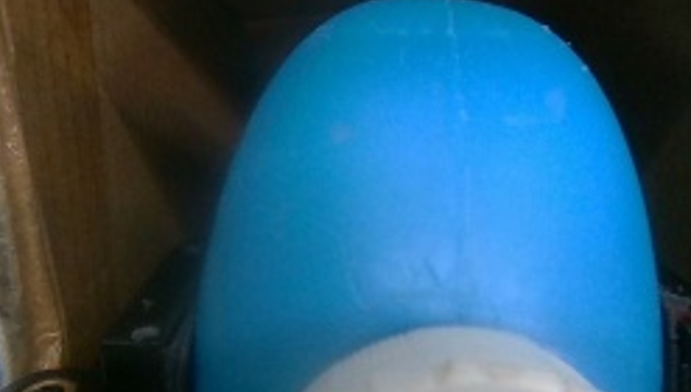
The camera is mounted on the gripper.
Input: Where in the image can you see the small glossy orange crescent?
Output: not in frame
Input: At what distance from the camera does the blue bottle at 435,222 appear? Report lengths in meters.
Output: approx. 0.071 metres
